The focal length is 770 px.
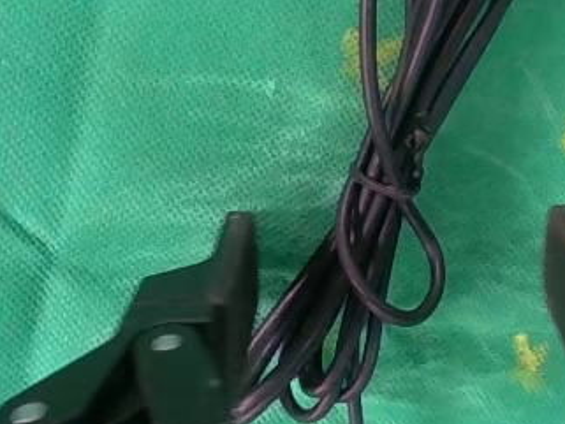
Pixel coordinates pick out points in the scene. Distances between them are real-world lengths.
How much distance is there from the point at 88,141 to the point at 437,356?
0.303ft

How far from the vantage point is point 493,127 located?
6.70 inches

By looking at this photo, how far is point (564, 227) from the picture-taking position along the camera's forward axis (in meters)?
0.15

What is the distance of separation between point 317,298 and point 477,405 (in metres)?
0.06

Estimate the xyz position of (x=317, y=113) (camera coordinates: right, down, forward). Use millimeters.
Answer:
(8, -21, 162)

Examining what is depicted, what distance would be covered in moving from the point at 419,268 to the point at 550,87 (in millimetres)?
51

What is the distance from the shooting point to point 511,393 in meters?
0.19

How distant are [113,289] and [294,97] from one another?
0.06 m

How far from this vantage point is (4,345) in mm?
165

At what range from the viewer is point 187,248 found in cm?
16.5

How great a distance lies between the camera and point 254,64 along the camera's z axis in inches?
6.25

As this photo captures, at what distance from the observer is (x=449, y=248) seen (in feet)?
0.57

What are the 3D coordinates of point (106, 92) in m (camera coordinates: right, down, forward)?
(-0.034, -0.024, 0.156)

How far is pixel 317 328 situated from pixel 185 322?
0.05 meters

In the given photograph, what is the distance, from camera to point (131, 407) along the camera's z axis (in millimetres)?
110

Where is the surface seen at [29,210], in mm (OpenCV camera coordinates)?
(-50, 0, 159)

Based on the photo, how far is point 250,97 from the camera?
0.16 metres

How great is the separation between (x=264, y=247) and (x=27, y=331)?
0.171ft
